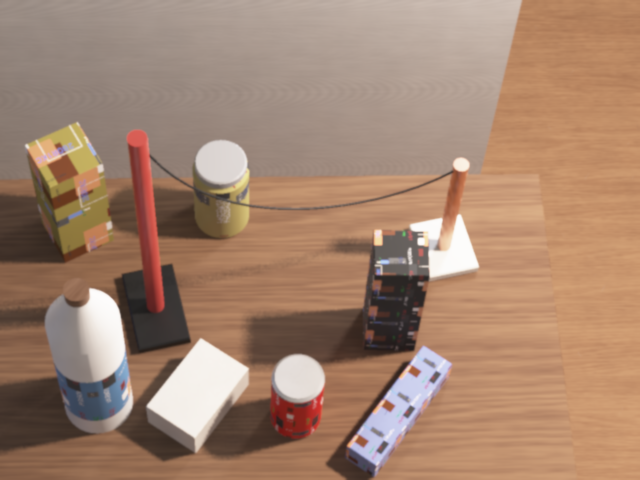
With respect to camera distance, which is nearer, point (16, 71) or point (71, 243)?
point (71, 243)

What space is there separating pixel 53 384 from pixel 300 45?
29.33 inches

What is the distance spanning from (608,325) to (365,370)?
3.204 feet

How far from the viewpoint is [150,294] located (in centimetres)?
205.3

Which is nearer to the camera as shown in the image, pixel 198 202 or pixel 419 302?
pixel 419 302

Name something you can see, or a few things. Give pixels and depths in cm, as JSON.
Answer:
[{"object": "box", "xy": [398, 411], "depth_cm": 201.1}]

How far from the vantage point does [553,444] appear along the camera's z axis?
2.04m

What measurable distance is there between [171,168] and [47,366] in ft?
2.62

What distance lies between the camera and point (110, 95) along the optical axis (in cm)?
260.4

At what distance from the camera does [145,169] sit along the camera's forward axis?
1.79m

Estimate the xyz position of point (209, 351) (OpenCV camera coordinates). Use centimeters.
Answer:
(-14.4, 14.5, 203.1)

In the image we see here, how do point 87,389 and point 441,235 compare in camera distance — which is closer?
point 87,389

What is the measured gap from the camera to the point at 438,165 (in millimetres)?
2829

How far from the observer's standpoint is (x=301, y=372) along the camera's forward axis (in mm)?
1943

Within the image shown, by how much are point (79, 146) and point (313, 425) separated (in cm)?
46.8

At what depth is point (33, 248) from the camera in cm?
215.6

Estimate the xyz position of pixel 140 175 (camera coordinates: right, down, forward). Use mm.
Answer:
(-207, -74, 1800)

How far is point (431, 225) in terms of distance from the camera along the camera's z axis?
218.2 centimetres
